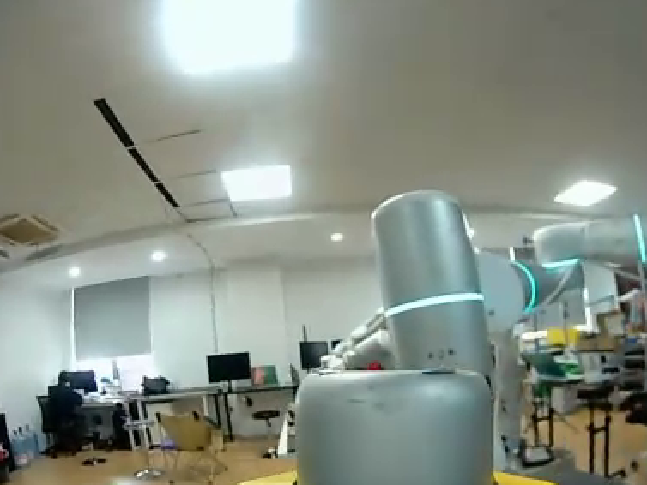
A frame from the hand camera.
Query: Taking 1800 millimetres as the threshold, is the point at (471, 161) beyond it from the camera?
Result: Yes.
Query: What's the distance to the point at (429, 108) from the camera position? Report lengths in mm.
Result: 2374 millimetres, roughly.
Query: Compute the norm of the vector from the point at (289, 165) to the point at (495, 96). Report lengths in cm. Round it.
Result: The distance is about 171 centimetres.
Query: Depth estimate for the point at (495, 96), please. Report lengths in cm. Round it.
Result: Around 217 centimetres.
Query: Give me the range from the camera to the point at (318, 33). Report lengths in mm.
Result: The depth is 1704 millimetres.
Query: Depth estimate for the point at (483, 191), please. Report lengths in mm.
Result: The depth is 3720 millimetres.
